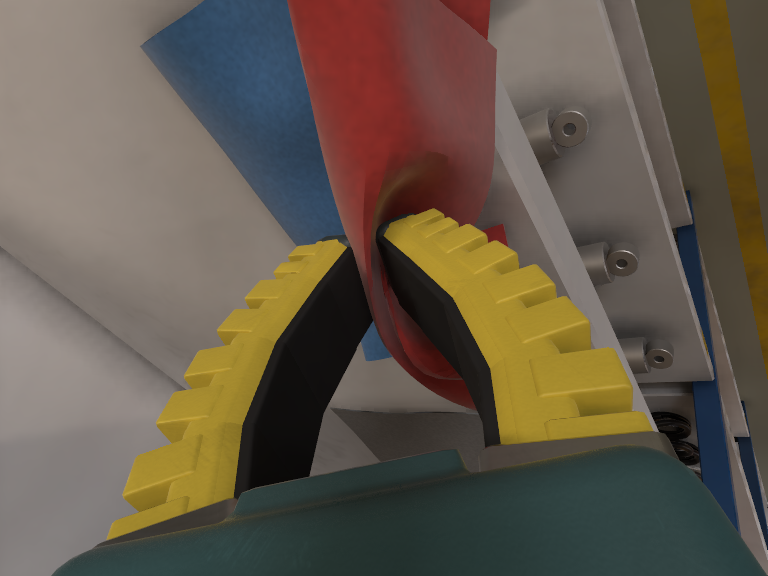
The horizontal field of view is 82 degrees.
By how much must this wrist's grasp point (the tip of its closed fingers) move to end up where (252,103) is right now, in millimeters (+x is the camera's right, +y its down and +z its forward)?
(-51, -69, 39)

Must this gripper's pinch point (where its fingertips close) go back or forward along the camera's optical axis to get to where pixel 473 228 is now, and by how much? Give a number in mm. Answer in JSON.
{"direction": "back", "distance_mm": 28}

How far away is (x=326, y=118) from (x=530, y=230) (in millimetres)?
110

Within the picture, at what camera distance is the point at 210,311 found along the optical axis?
34.5 centimetres

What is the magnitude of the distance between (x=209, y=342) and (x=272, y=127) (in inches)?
10.11

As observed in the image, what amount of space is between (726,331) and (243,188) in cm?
157.4

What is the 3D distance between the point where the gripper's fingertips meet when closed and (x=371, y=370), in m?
0.194

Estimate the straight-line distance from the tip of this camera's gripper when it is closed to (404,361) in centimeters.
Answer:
3.1

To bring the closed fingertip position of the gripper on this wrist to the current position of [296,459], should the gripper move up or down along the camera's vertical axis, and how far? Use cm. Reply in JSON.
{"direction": "down", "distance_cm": 4.3}

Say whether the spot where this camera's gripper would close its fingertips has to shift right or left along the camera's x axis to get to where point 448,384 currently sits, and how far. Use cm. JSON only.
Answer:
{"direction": "right", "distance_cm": 2.5}

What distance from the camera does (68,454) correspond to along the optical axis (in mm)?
435

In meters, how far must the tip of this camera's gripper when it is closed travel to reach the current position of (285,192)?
0.094

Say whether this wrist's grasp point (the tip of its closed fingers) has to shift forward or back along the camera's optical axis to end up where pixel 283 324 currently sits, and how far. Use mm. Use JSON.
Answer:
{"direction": "back", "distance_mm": 35}

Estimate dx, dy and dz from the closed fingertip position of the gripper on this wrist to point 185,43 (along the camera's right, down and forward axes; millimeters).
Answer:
(-73, -87, 27)

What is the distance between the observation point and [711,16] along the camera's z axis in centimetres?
83.8

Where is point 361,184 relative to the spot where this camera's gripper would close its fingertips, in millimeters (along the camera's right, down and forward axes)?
(-4, -20, -29)

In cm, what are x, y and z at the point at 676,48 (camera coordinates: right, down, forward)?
(58.7, -48.1, 89.1)

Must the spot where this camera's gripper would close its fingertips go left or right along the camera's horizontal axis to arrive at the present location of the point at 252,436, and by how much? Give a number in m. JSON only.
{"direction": "left", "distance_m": 0.022}

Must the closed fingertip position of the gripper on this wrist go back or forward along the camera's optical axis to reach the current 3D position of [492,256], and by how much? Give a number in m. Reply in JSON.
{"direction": "back", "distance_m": 0.041}

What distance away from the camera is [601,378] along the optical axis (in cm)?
6.6
